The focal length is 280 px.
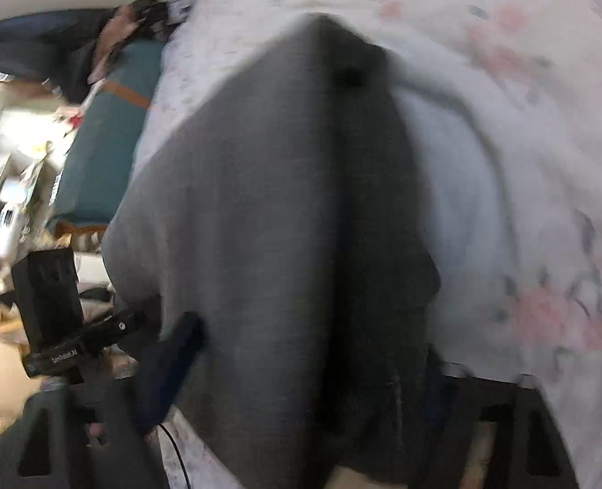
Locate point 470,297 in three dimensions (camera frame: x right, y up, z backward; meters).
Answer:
(0.082, -0.026, -0.115)

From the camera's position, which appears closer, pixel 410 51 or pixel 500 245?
pixel 500 245

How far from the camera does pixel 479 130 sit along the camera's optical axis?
11.8cm

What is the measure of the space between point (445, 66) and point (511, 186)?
0.294 ft

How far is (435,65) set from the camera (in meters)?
0.137

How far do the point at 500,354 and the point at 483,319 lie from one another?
20mm

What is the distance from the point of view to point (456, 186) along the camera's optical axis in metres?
0.128

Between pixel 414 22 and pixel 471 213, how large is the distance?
152 mm

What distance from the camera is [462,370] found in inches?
4.34

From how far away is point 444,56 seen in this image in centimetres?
13.2

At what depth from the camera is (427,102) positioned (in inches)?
5.61

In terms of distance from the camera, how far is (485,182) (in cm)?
11.6

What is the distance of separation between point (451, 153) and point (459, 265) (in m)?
0.062

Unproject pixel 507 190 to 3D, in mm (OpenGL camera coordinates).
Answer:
(102, 26, -106)

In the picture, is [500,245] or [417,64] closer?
[500,245]

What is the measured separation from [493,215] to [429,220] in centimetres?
3.7

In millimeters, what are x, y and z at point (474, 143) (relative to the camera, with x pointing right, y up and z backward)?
(94, 54, -120)

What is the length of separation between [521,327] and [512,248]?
1.45 inches

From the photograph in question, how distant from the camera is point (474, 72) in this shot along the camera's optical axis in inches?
4.63

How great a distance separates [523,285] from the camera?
0.310 ft
